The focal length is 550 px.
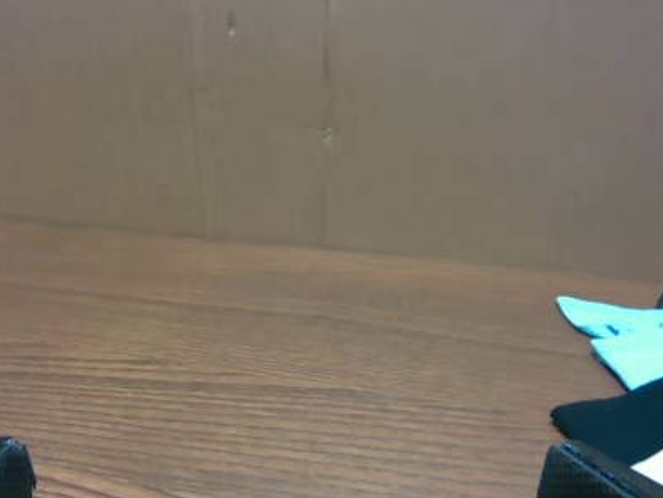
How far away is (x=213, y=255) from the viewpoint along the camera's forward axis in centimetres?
61.8

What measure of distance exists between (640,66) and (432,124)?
187mm

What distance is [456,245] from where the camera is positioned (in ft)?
2.036

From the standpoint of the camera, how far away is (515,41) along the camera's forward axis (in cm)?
53.0

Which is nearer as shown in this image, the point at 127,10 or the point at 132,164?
the point at 127,10

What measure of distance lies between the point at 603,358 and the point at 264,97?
15.90 inches

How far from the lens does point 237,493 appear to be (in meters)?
0.312

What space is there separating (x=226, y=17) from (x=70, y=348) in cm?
35.9

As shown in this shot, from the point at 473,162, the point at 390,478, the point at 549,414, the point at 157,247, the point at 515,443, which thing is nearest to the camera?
the point at 390,478

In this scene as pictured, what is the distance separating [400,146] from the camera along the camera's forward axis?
0.586 m

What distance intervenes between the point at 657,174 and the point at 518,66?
17.3cm

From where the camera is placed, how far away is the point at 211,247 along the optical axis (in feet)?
2.095

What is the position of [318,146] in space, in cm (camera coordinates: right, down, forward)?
(-1.6, -11.1, 59.9)

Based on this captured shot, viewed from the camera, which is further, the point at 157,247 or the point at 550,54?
the point at 157,247

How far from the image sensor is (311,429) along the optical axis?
1.200 ft

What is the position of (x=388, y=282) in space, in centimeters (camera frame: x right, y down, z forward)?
(5.8, 3.5, 57.1)

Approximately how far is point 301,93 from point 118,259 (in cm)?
27.1

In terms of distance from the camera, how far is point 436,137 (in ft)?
1.892

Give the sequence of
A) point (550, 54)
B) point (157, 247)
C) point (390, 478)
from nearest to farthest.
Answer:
1. point (390, 478)
2. point (550, 54)
3. point (157, 247)

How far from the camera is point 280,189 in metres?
0.626

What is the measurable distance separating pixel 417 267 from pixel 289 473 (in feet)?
1.067

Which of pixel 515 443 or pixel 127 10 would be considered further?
pixel 127 10

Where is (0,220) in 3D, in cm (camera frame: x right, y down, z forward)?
(-44.3, -3.9, 69.7)
